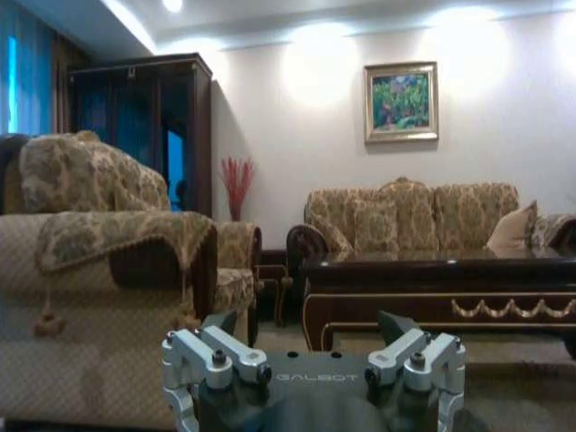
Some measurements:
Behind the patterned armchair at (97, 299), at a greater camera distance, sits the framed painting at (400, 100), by 2.03 metres.
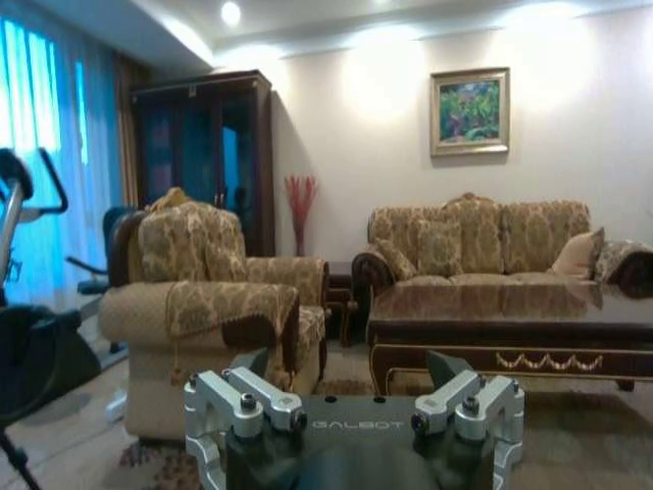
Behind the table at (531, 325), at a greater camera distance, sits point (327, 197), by 2.21 metres.
